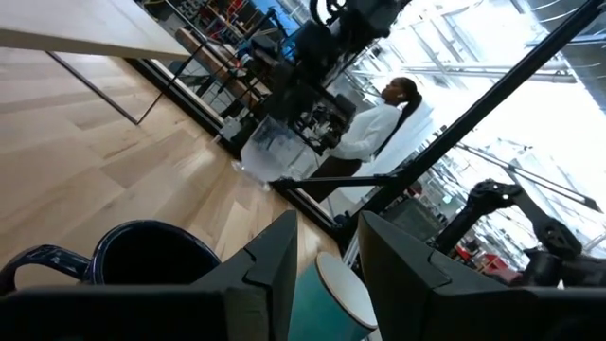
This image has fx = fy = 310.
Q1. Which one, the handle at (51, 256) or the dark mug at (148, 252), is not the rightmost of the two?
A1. The handle

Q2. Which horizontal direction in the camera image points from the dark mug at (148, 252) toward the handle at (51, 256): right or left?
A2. Left

